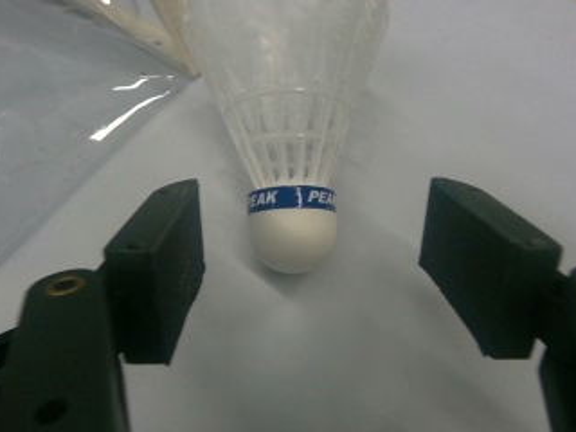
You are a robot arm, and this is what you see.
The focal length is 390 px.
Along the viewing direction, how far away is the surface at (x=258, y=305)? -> ~11.9 centimetres
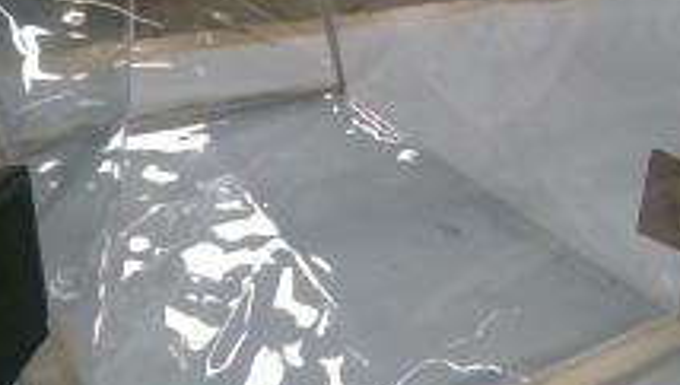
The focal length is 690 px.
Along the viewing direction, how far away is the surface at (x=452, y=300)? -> ~24.7 centimetres
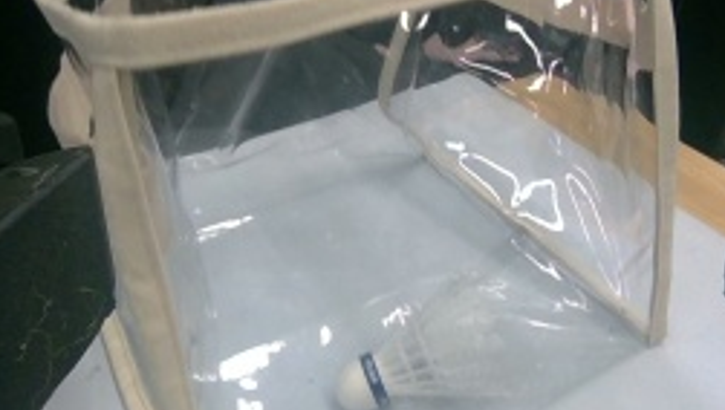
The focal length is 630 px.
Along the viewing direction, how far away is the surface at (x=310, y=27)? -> ~14.6 centimetres
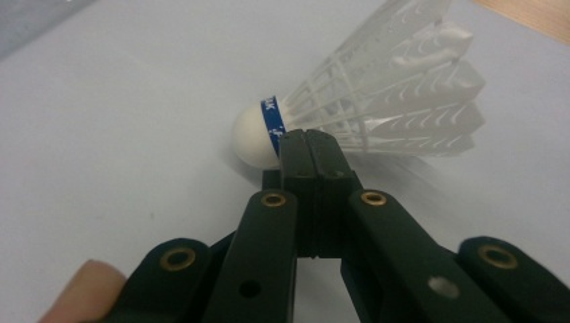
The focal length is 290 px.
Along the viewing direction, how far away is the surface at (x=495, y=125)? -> ~14.1 centimetres
